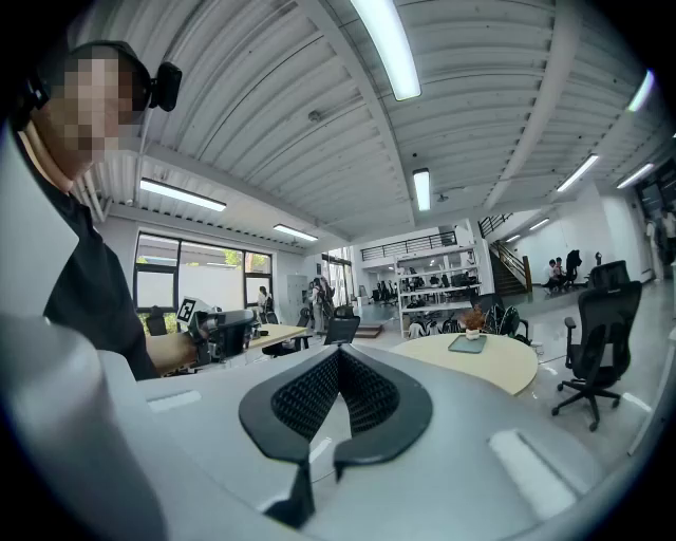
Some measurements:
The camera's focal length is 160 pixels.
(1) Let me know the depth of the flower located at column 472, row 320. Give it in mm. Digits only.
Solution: 963
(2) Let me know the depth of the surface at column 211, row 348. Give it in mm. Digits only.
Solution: 248
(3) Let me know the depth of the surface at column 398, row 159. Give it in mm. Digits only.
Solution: 1613
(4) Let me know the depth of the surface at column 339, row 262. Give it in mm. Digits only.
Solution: 6003
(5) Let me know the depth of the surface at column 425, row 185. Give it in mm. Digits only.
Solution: 1866
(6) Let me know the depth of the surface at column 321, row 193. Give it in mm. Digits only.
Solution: 2600
